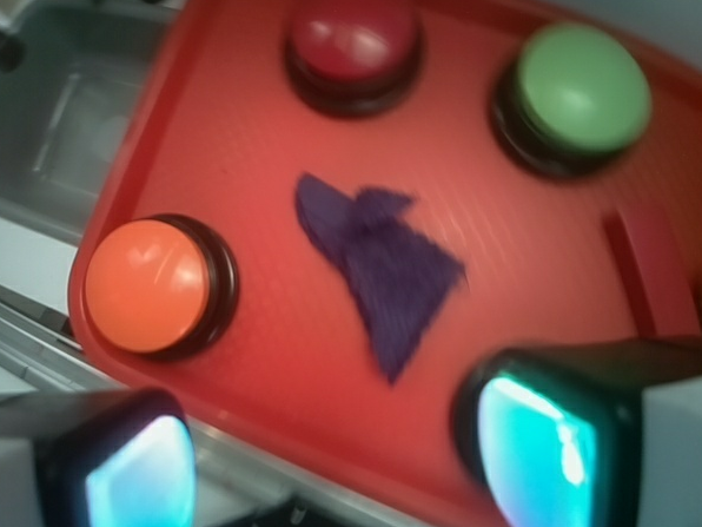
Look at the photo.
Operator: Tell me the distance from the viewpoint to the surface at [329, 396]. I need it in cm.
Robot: 21.6 cm.
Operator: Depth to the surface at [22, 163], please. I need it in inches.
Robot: 10.8 in.
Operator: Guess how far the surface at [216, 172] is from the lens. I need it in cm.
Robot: 23.8 cm.
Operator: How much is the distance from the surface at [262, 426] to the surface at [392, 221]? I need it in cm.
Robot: 13.4 cm.
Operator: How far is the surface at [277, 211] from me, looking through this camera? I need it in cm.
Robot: 23.3 cm.
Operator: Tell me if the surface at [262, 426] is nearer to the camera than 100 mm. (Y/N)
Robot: N.
